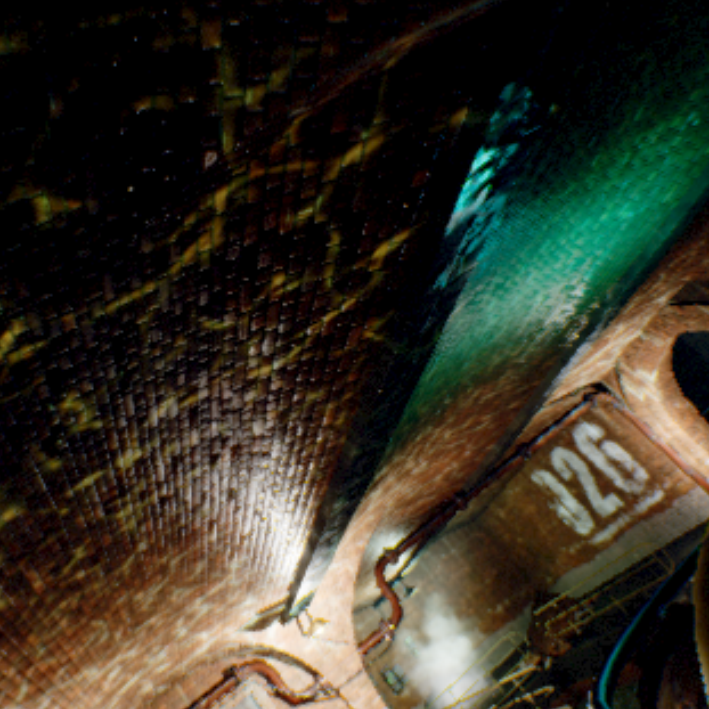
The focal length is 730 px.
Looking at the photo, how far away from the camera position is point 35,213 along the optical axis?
8.97 ft

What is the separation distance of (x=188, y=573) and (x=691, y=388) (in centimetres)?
1486

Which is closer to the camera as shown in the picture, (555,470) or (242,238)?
(242,238)

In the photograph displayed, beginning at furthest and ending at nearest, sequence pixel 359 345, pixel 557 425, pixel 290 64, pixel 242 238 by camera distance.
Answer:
pixel 557 425, pixel 359 345, pixel 242 238, pixel 290 64

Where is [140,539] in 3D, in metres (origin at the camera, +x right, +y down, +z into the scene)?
(-1.92, 1.61, 6.32)

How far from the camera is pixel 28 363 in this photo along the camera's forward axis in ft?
11.2

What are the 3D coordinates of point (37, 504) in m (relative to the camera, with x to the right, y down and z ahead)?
(-2.06, 0.96, 4.54)

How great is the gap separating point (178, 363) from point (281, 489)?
10.7 feet

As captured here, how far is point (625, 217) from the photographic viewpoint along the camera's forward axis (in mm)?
8661

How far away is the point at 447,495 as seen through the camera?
16.4 m

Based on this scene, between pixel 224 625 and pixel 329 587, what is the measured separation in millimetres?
2628

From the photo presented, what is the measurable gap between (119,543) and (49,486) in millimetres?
1777

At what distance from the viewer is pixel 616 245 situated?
9.21 meters

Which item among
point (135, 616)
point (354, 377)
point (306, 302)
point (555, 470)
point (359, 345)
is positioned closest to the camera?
point (306, 302)

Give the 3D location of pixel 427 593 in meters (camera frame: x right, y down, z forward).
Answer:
(2.24, 7.90, 25.27)

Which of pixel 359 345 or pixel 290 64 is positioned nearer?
pixel 290 64

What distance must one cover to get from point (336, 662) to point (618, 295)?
8.23 meters

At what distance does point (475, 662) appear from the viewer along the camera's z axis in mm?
22260

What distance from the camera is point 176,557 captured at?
24.3ft

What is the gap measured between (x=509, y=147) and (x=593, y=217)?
174 inches

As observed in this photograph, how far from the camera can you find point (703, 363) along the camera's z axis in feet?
63.7

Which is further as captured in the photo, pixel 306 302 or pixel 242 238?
pixel 306 302

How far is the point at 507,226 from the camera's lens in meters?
6.33
